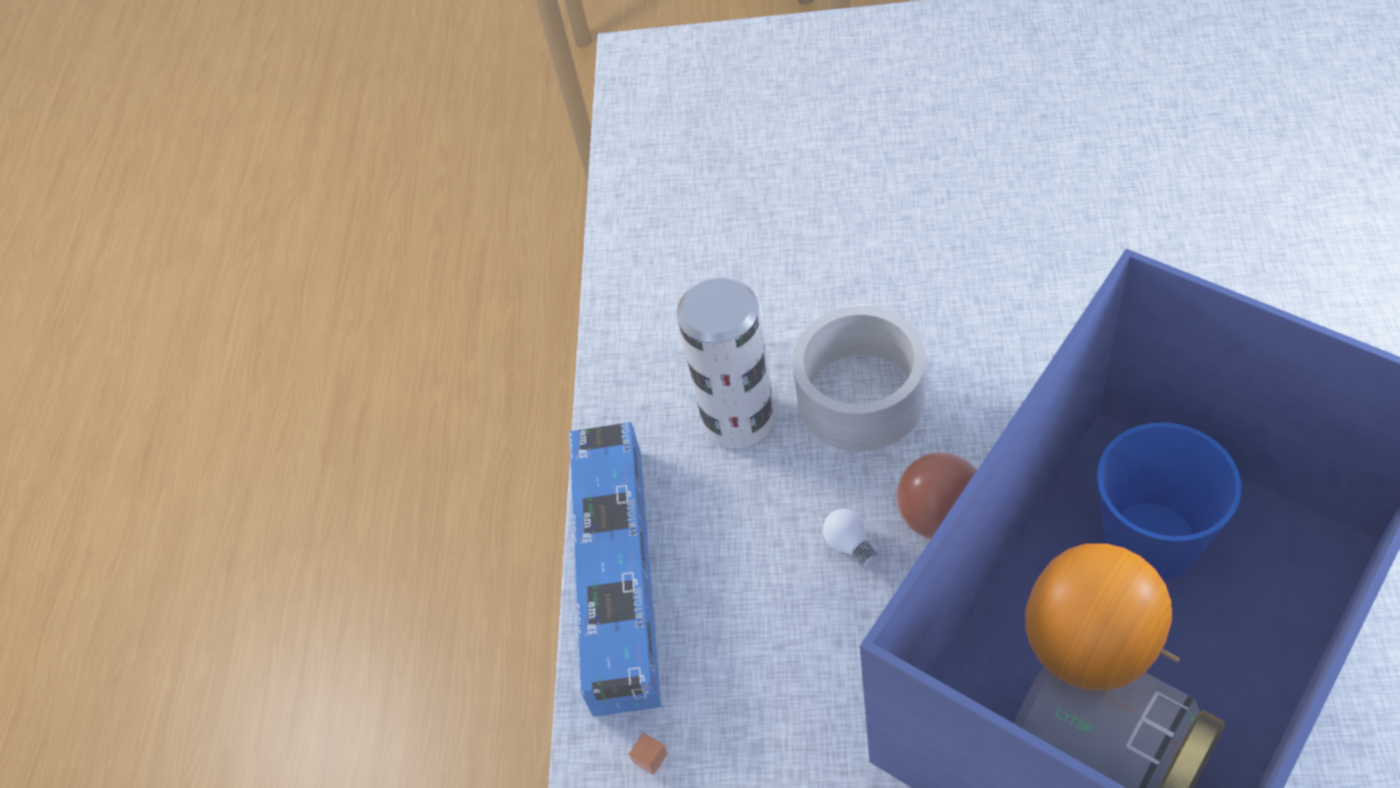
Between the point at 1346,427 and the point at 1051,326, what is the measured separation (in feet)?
0.78

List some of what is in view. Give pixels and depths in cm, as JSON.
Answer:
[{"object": "can", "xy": [727, 361], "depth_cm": 87.8}]

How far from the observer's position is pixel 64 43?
97.94 inches

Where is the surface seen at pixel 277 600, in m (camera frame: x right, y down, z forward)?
(-0.545, 0.266, 1.762)

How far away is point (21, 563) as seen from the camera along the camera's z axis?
184.7 centimetres

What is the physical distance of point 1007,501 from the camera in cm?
81.6

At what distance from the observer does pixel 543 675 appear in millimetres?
1653

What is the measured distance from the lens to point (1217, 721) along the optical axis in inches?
29.29

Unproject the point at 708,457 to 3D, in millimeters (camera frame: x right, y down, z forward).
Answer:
(6, 45, 968)

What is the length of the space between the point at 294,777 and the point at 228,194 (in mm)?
1012

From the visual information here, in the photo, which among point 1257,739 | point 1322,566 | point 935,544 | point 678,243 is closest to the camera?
point 935,544

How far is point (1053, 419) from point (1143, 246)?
263mm

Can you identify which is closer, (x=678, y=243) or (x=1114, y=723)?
(x=1114, y=723)

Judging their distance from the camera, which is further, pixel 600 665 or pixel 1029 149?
pixel 1029 149

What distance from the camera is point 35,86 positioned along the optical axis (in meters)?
2.43

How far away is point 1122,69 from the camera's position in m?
1.13

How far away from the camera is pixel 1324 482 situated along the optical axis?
85.4 centimetres

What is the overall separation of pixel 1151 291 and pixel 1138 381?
9.1 centimetres
